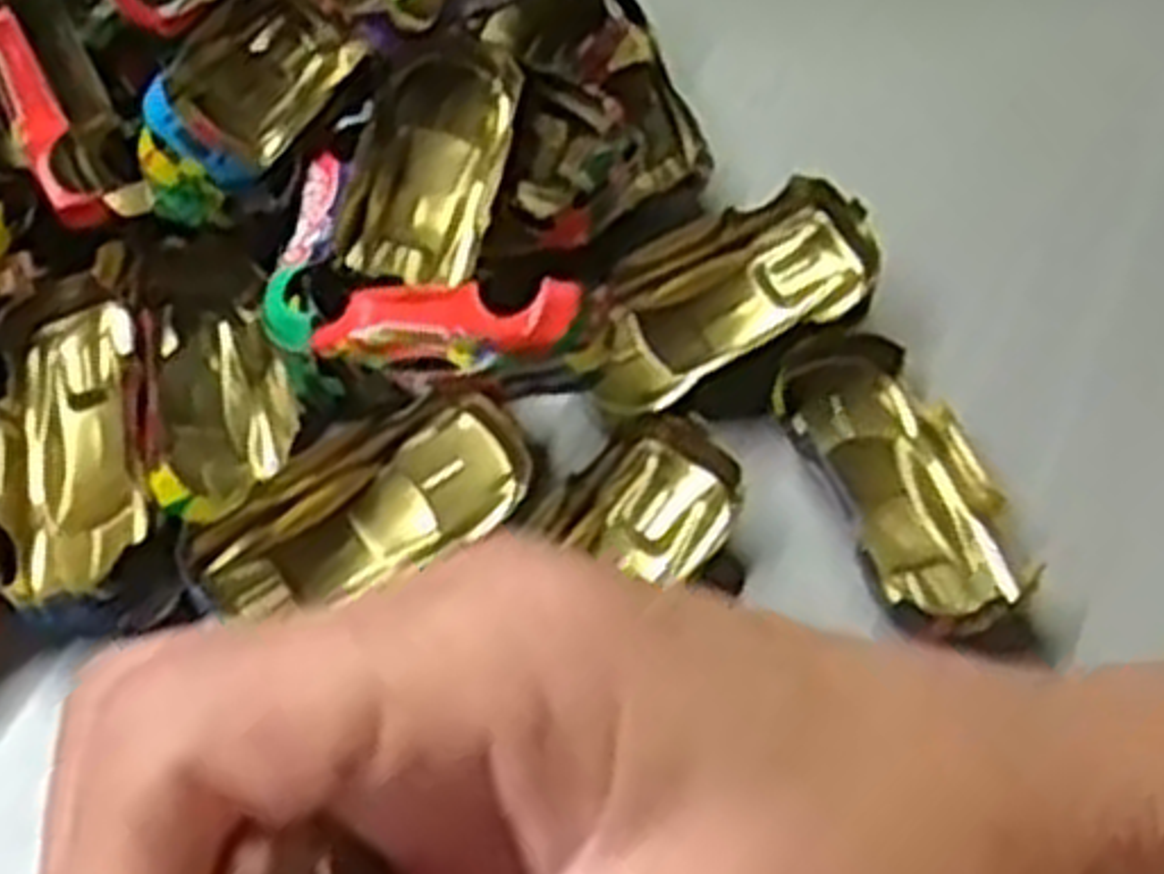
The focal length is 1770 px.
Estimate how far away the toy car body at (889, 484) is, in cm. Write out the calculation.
Edge pixels: (820, 331), (987, 630)
Actual size: about 6.4 cm
Size in the image = sqrt((987 - 820)^2 + (630 - 331)^2) = 342 px
Depth = focal length * actual size / size in the image = 1770 * 6.4 / 342 = 33.1 cm
